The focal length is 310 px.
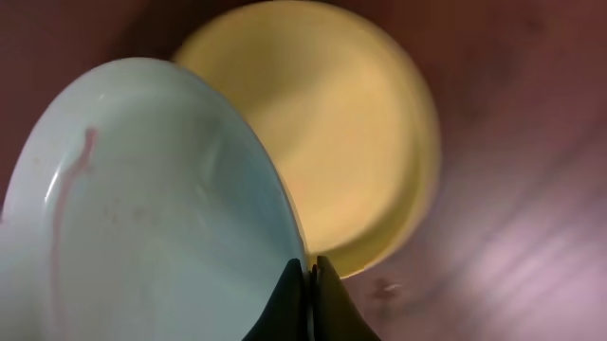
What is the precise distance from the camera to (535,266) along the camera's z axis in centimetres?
18.8

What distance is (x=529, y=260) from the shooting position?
18.8cm

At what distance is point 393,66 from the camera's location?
186 mm

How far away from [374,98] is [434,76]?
3.7 centimetres

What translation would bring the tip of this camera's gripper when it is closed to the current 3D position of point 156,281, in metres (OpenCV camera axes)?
(-0.066, 0.017, 0.045)

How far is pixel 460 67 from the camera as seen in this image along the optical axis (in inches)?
6.92

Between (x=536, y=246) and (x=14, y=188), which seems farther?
(x=536, y=246)

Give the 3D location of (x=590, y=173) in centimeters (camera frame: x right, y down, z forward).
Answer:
(16.1, 0.3, 16.9)

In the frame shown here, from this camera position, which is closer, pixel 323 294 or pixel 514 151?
pixel 323 294

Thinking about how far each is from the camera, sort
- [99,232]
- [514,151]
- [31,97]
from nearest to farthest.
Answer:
[99,232], [514,151], [31,97]

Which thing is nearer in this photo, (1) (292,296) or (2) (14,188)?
(1) (292,296)

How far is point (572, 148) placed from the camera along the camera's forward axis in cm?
16.9

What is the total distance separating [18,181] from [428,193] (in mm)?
224

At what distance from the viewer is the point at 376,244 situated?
213 mm

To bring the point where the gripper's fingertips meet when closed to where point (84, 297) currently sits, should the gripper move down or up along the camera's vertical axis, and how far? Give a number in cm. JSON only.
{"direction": "down", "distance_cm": 2.8}

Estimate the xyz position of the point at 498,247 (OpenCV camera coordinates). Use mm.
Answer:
(124, 49, 191)

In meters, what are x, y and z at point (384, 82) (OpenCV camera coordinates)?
(0.051, -0.053, 0.188)

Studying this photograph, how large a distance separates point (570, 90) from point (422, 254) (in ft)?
0.410

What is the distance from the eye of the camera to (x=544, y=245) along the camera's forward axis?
18.4cm

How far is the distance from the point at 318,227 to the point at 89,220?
0.450ft

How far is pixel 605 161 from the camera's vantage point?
166mm

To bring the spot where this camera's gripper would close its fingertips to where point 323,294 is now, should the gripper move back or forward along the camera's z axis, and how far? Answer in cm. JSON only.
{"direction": "back", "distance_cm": 2.6}

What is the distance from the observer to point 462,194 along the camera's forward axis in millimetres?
190

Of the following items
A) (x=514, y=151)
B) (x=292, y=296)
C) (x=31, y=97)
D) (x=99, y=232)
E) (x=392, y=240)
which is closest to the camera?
(x=292, y=296)

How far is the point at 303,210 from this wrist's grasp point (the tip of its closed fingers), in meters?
0.126

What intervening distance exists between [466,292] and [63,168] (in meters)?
0.245

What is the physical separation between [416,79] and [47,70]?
11.79 inches
